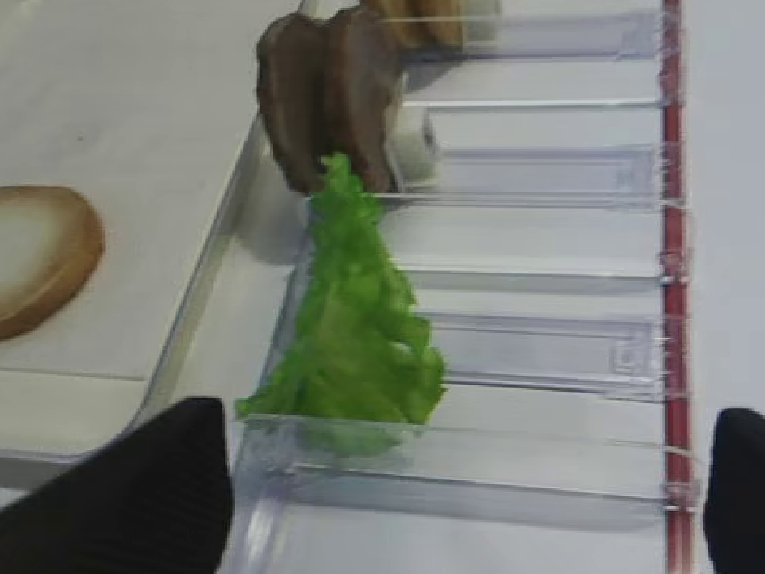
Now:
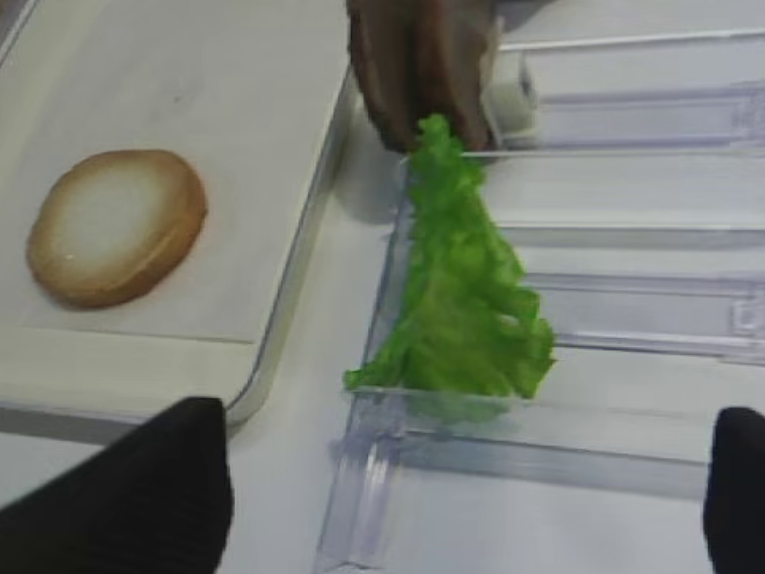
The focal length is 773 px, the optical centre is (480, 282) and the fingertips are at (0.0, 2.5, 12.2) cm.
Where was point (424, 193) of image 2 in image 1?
[324, 227]
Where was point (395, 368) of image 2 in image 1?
[289, 399]
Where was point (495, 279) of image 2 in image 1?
[389, 307]
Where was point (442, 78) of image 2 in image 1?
[346, 123]
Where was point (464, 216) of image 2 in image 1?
[361, 247]
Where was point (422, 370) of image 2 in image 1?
[317, 402]
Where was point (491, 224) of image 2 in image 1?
[387, 256]
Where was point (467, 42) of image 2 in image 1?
[373, 92]
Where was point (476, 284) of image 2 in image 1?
[371, 314]
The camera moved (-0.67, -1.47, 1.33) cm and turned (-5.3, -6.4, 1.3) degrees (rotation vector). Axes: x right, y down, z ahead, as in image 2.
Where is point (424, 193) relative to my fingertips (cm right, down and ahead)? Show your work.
Same point in image 1: (324, 227)
Lens distortion: small
Without the rotation = (324, 227) rotated by (5.3, 6.4, -1.3) degrees = (409, 158)
Disparity in y = 158 - 193 = -35 px
Pixels from centre = 158 - 282 = -124 px
Depth = (focal length * move down - pixels from centre * move ahead) / disparity = (773 * (-1.47) - (-124) * 1.33) / (-35) = (-1136.31 - (-164.92)) / (-35) = -971.39 / (-35) = 27.8 cm
Right of the camera = (x - centre x) * depth / focal length = (424 - 480) * 27.8 / 773 = -2.0 cm
Down from the camera = (y - centre y) * depth / focal length = (193 - 282) * 27.8 / 773 = -3.2 cm
Offset = (right, down, depth) - fingertips = (-2.0, -3.2, 27.8) - (0.0, 2.5, 12.2) = (-2.0, -5.7, 15.6) cm
Between the fingers? no
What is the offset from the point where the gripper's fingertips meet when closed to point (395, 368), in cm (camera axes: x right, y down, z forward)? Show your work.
Same point in image 1: (289, 399)
Lens distortion: small
Without the rotation = (289, 399) rotated by (5.3, 6.4, -1.3) degrees = (382, 328)
Disparity in y = 328 - 368 = -40 px
Pixels from centre = 328 - 282 = 46 px
Depth = (focal length * move down - pixels from centre * move ahead) / disparity = (773 * (-1.47) - 46 * 1.33) / (-40) = (-1136.31 - 61.18) / (-40) = -1197.49 / (-40) = 29.9 cm
Right of the camera = (x - centre x) * depth / focal length = (395 - 480) * 29.9 / 773 = -3.3 cm
Down from the camera = (y - centre y) * depth / focal length = (368 - 282) * 29.9 / 773 = 3.3 cm
Offset = (right, down, depth) - fingertips = (-3.3, 3.3, 29.9) - (0.0, 2.5, 12.2) = (-3.3, 0.8, 17.7) cm
Between the fingers? no
